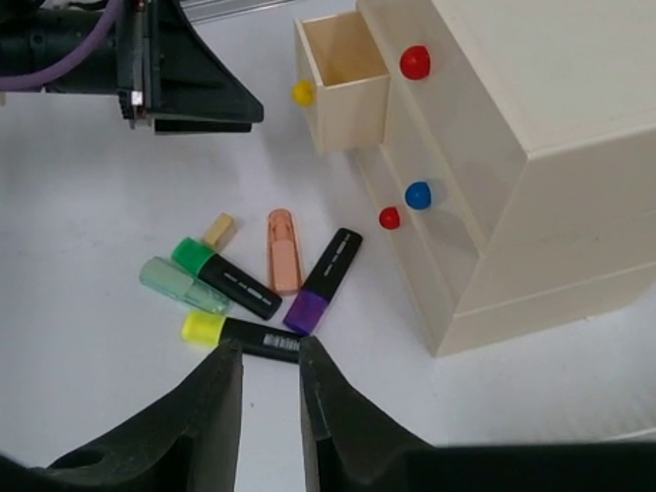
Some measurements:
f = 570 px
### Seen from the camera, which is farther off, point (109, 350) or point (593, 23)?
point (109, 350)

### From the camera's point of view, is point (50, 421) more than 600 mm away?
nope

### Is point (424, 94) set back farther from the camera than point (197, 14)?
nope

